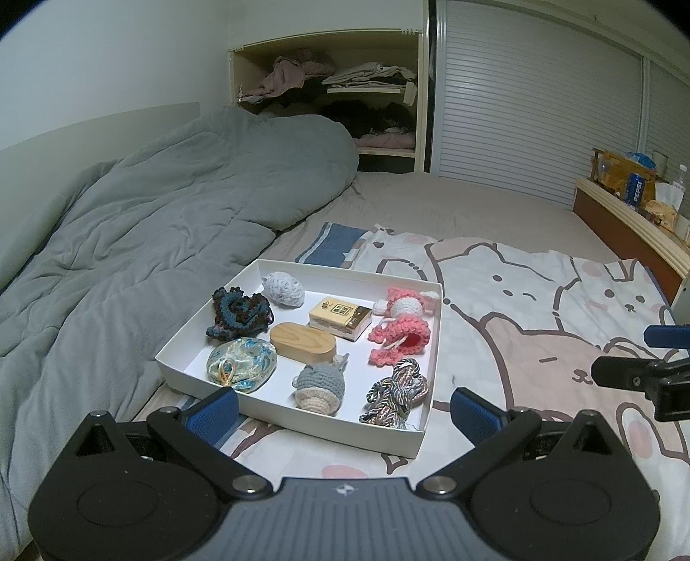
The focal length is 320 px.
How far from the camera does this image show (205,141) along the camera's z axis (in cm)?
77.0

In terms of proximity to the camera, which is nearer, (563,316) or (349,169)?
(563,316)

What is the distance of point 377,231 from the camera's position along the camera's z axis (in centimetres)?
67.2

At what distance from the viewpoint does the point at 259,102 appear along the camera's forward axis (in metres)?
1.124

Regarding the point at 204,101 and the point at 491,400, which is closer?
the point at 491,400

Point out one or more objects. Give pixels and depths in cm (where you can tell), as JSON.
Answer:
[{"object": "dark scrunchie", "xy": [239, 313], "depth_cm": 40.6}, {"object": "wooden oval case", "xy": [302, 345], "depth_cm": 38.6}, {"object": "bedside ledge", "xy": [622, 206]}, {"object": "grey crochet mushroom", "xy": [319, 384], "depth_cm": 30.9}, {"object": "yellow card box", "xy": [340, 317], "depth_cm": 42.2}, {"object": "grey duvet", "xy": [151, 225], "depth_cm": 50.0}]

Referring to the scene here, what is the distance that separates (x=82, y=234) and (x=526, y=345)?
30.63 inches

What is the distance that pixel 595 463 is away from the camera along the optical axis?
0.174ft

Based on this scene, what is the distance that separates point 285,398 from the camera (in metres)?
0.346

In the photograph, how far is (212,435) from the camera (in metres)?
0.109

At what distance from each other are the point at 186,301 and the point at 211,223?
17.5 cm

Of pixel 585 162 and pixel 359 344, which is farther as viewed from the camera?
pixel 585 162

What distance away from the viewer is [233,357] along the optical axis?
36.4cm

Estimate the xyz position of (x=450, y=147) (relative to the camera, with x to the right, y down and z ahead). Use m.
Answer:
(0.402, -0.647, 1.073)

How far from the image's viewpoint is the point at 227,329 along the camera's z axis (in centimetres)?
40.1

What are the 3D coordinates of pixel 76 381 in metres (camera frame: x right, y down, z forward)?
(-0.300, 0.073, 0.262)

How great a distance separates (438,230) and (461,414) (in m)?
0.688

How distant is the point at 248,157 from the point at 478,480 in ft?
3.191
